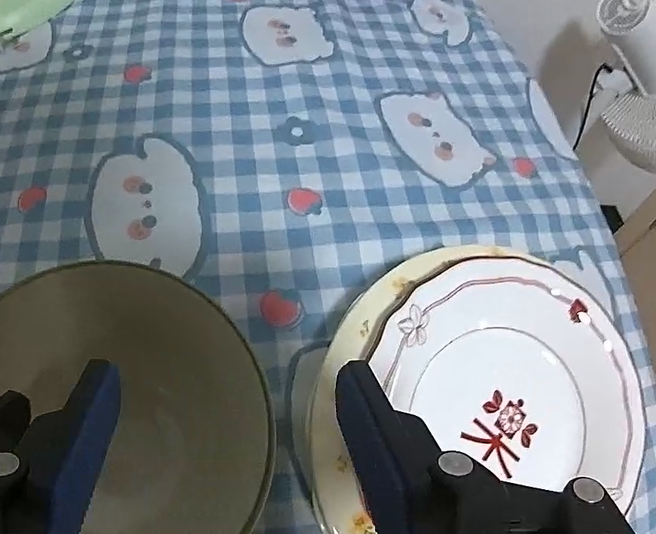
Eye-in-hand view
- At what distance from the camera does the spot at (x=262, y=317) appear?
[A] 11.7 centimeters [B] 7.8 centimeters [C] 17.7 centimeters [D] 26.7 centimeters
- [D] 26.7 centimeters
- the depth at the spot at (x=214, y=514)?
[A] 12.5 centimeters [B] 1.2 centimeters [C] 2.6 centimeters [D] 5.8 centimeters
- [A] 12.5 centimeters
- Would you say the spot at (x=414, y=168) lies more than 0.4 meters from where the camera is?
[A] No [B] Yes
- [A] No
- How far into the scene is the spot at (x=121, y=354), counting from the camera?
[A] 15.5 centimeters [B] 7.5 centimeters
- [A] 15.5 centimeters
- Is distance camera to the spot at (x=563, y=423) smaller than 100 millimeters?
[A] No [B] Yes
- [A] No
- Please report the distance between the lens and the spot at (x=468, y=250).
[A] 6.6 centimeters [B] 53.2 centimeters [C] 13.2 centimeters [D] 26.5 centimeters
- [D] 26.5 centimeters
